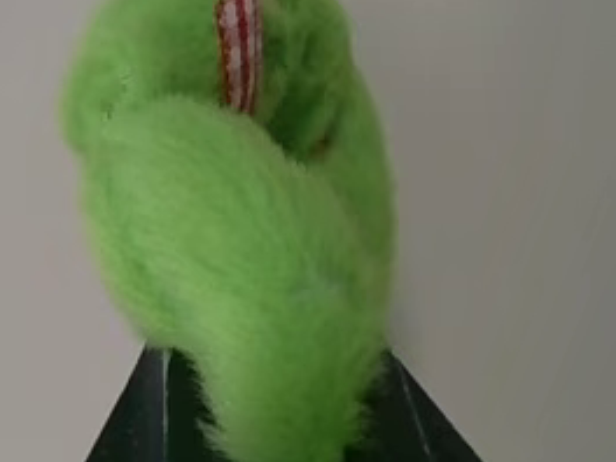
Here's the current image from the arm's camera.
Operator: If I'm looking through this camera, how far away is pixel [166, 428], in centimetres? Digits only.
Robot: 6.5
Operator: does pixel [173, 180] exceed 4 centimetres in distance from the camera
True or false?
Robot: True
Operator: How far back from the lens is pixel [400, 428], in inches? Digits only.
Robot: 2.7
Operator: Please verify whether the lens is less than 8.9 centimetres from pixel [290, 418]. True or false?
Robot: True
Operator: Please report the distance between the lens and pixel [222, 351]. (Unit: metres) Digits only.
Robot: 0.067
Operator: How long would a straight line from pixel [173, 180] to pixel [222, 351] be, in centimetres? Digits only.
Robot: 1.5
